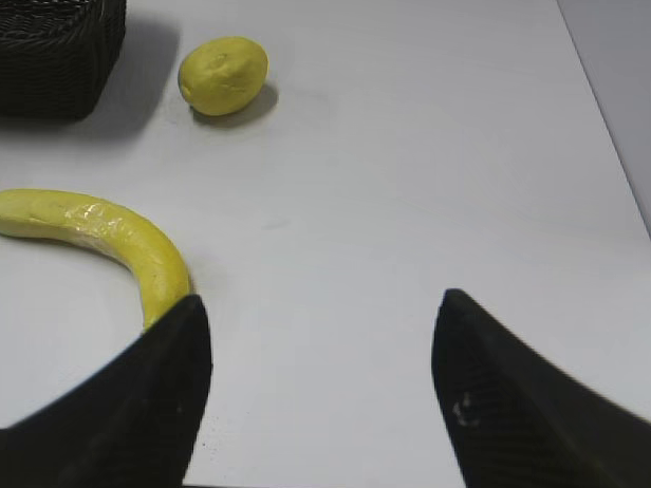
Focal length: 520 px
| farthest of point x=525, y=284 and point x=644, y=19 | point x=644, y=19 |
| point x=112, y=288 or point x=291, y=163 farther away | point x=291, y=163 |
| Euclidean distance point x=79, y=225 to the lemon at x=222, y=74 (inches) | 7.2 |
